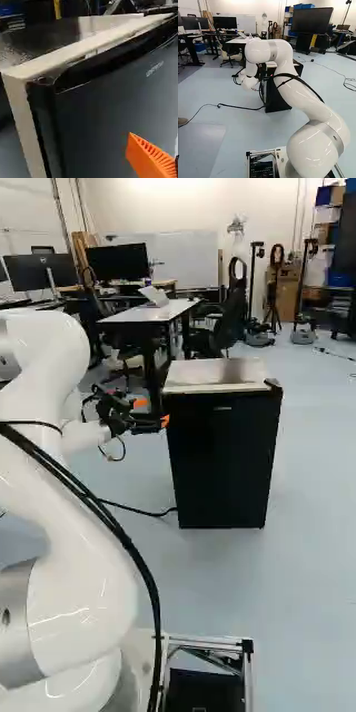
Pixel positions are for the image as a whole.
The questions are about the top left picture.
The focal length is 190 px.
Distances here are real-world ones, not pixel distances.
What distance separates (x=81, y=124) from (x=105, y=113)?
0.156 feet

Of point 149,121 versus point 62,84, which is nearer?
point 62,84

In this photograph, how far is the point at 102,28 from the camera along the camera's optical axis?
1.343ft

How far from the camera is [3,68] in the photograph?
224 mm

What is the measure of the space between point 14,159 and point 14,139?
0.064m

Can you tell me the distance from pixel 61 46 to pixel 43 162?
168mm

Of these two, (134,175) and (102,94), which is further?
(134,175)

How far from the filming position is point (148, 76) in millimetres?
341

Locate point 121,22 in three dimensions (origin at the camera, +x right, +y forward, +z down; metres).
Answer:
(0.068, 0.448, -0.144)

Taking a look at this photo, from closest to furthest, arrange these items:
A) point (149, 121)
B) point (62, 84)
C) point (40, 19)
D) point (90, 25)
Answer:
point (62, 84), point (149, 121), point (90, 25), point (40, 19)

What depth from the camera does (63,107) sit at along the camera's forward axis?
19.6 cm

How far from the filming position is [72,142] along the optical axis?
0.713 feet

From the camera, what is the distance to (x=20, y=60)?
25.2 centimetres

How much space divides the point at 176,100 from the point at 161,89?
139 mm

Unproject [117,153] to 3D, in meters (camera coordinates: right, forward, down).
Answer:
(0.043, 0.312, 0.103)

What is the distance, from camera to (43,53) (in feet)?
0.883

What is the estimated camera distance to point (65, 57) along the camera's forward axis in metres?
0.238
